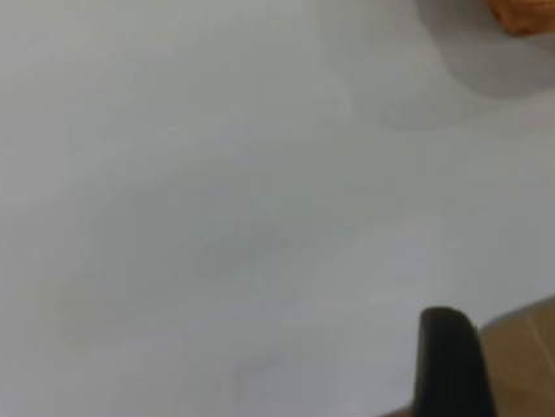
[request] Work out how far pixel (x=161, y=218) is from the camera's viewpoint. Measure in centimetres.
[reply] 45.9 centimetres
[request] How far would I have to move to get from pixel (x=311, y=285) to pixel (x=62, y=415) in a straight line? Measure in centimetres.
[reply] 14.5 centimetres
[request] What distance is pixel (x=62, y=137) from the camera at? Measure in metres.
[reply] 0.482 metres
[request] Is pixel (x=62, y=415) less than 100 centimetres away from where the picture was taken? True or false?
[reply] True
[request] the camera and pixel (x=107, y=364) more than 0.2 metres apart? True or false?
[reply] True
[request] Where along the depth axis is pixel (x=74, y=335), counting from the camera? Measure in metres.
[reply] 0.437 metres
